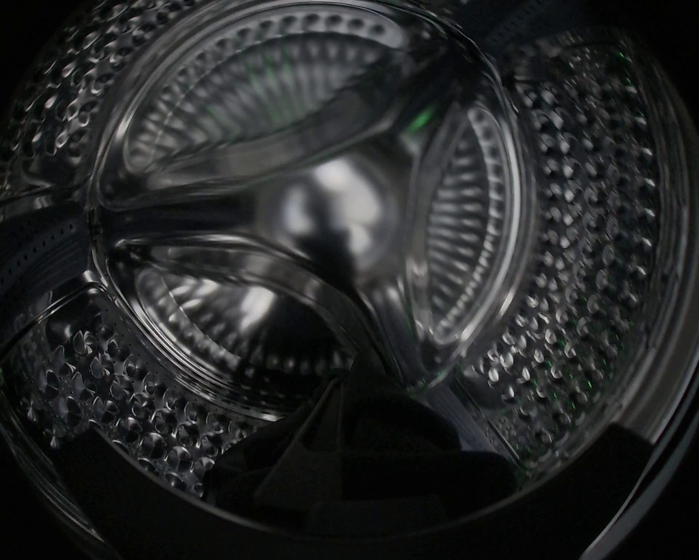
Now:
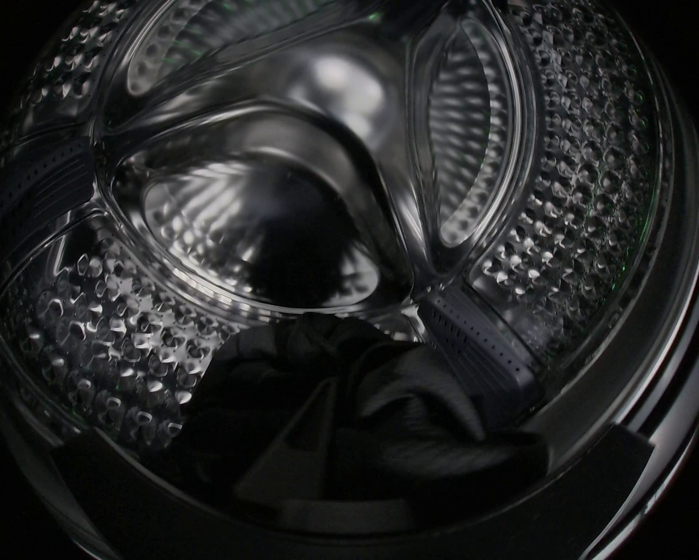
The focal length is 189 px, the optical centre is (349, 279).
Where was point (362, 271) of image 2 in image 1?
hidden
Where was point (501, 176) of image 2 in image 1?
[496, 269]
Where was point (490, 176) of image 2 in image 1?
[485, 269]
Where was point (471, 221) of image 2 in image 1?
[464, 315]
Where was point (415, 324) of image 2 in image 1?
hidden
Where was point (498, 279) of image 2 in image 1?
[488, 376]
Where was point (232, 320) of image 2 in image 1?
[220, 405]
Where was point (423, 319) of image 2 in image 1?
hidden
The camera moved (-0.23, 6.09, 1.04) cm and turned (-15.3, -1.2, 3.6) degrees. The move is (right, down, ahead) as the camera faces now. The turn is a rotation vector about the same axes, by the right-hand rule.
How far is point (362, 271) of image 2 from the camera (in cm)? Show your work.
In image 1: hidden, so can't triangulate
Depth by eye ≈ 21.6 cm
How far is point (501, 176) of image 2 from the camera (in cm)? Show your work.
In image 1: (496, 269)
Lens distortion: too large to triangulate
Depth by eye ≈ 20.3 cm
